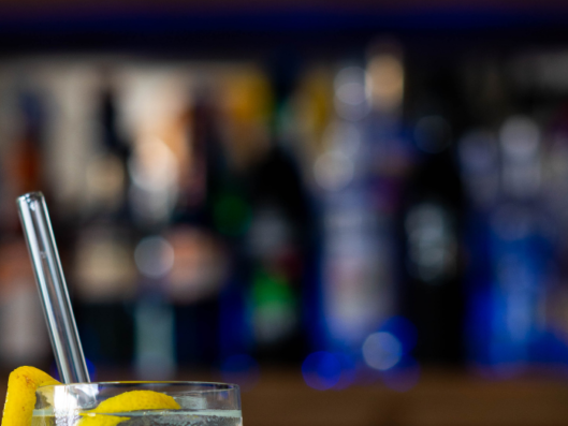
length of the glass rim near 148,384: 6 cm
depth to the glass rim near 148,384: 55 cm
